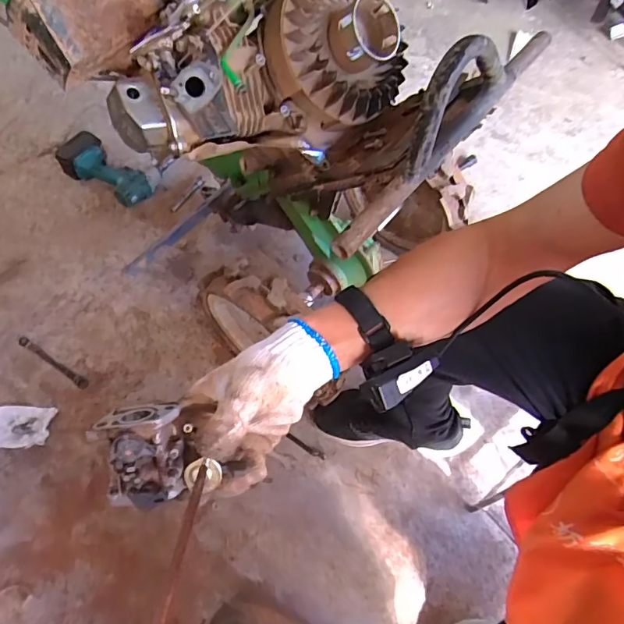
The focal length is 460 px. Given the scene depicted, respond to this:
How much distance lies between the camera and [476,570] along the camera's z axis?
785 mm

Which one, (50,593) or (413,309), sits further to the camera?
(50,593)

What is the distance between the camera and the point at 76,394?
968mm

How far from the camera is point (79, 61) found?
476 millimetres

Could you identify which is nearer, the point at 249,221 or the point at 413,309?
the point at 413,309

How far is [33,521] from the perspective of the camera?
82.7cm

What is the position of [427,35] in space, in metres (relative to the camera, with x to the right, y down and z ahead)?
(0.400, -0.961, 1.614)

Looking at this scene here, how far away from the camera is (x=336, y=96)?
1.710 feet

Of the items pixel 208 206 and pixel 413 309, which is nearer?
pixel 413 309

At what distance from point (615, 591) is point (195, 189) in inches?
45.70

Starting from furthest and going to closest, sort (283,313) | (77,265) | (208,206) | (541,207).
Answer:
1. (77,265)
2. (208,206)
3. (283,313)
4. (541,207)

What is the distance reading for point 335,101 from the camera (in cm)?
52.6

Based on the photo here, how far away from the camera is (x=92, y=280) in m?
1.121

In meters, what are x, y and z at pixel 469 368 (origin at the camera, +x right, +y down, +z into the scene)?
(0.172, 0.062, 0.507)

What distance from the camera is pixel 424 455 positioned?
0.877 meters

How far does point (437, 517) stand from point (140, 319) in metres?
0.744

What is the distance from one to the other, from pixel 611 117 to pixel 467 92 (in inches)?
43.21

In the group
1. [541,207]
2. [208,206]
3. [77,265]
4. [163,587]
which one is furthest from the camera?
[77,265]

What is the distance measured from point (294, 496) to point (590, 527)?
0.498m

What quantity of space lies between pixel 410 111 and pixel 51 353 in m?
0.887

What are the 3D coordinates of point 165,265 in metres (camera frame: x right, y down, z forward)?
(-0.360, -0.114, 1.144)

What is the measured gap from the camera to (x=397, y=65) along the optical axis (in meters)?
0.554

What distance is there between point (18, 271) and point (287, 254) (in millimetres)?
656
